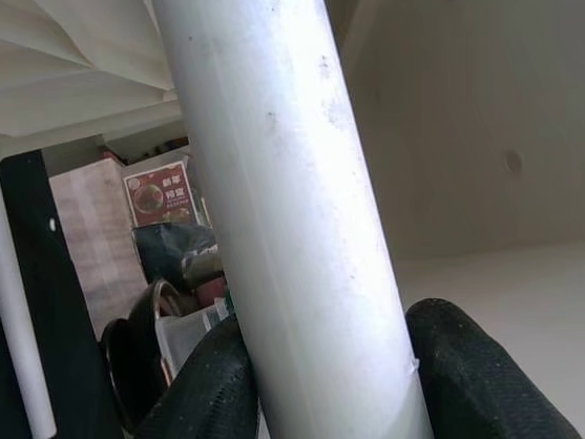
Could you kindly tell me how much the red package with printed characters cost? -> I'm sorry, but I can't tell its price from this photo.
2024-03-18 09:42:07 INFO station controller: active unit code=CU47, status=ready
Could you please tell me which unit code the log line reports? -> The unit code is CU47.
What depth would a depth sensor at the camera report for point (x=362, y=401)? -> 0.069 m.
I want the one farther from the camera, the leg located at (x=275, y=181) or point (x=130, y=203). -> Point (x=130, y=203).
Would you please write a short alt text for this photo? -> A large white pole crosses the view between two dark gripper fingers, with assorted household items behind it on the left.
Between point (x=203, y=138) and point (x=362, y=401), what's the distance? -> 0.050 m.
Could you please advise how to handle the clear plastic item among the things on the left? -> Please grip it gently and lift it slowly, as thin plastic may bend and other items are crowded around it.
Work out how far point (x=211, y=413) is from the camera's viewpoint. -> 0.063 m.
